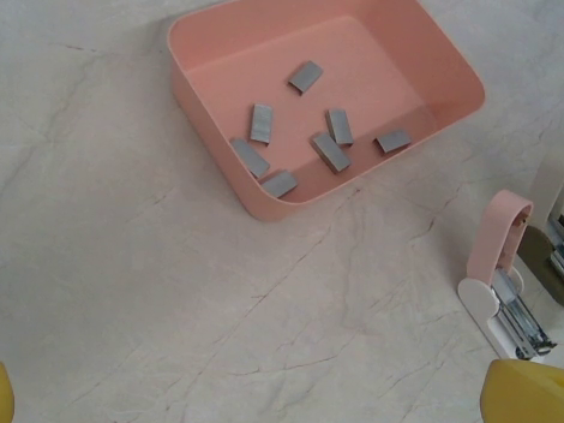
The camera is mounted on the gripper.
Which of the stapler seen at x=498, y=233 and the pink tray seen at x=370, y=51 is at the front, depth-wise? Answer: The stapler.
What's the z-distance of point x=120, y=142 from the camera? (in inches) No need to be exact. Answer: 11 inches.
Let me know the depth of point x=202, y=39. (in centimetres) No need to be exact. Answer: 29 centimetres.
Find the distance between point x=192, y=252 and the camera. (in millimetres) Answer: 259 millimetres.
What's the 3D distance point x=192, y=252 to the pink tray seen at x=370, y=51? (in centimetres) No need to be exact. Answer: 21 centimetres.
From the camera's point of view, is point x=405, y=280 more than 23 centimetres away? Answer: Yes.
